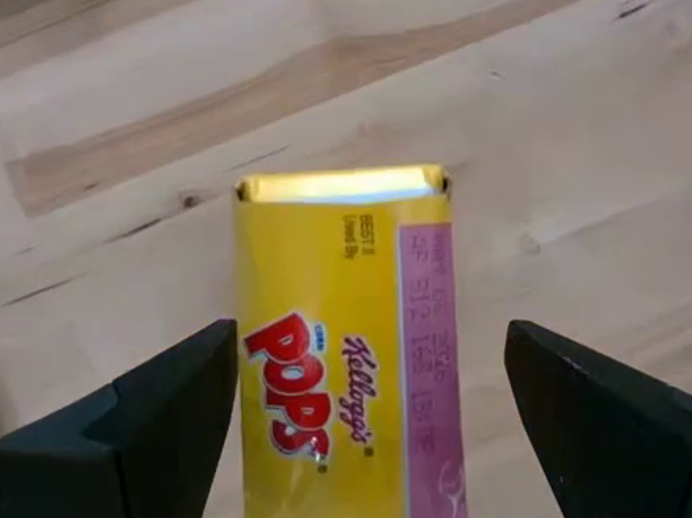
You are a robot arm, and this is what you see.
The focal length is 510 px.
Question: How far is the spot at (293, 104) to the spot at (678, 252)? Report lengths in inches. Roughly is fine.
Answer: 7 inches

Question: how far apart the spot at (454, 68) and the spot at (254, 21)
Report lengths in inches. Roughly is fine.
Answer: 3 inches

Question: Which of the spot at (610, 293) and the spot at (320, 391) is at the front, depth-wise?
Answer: the spot at (320, 391)

